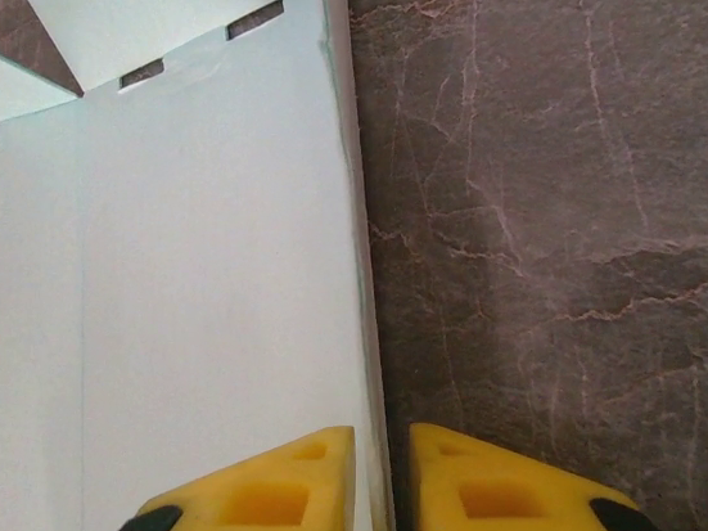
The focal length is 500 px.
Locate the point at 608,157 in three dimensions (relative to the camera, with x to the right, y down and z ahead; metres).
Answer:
(0.047, -0.020, 0.089)

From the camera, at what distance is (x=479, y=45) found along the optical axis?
0.340ft

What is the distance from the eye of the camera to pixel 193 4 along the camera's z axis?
0.132 m

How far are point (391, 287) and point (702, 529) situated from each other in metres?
0.068

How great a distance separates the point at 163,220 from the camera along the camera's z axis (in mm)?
143

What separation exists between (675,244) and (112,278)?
0.468ft

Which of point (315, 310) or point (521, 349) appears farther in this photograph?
point (315, 310)

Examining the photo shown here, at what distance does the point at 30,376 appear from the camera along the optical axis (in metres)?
0.161

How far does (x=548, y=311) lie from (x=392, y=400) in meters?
0.037

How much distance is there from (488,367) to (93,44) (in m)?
0.142

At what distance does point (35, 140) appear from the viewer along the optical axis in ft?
0.569

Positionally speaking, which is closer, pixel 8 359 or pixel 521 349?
pixel 521 349

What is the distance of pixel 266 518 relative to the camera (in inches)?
2.94

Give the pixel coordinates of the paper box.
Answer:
[194, 275]

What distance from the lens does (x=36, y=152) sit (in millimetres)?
173

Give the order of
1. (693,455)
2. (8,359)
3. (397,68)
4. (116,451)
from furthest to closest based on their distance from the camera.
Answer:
(8,359)
(116,451)
(397,68)
(693,455)

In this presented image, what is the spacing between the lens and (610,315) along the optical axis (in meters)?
0.087

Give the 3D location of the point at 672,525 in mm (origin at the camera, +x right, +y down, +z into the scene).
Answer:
(52, 43, 80)
